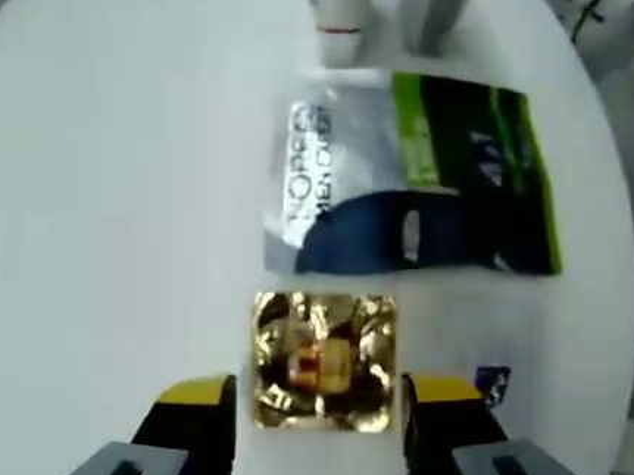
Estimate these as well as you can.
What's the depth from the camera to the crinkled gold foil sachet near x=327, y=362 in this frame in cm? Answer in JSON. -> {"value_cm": 12.7}
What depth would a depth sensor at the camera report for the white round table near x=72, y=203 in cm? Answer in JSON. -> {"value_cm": 14.7}
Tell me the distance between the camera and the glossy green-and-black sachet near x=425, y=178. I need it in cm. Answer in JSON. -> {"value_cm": 14.1}
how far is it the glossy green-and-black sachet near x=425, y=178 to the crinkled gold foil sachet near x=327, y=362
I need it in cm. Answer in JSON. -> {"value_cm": 9.6}
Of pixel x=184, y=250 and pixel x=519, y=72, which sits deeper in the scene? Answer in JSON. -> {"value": "pixel x=519, y=72"}
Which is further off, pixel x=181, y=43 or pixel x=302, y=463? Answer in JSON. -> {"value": "pixel x=181, y=43"}
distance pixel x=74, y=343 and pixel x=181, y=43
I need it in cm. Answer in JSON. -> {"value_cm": 20.6}
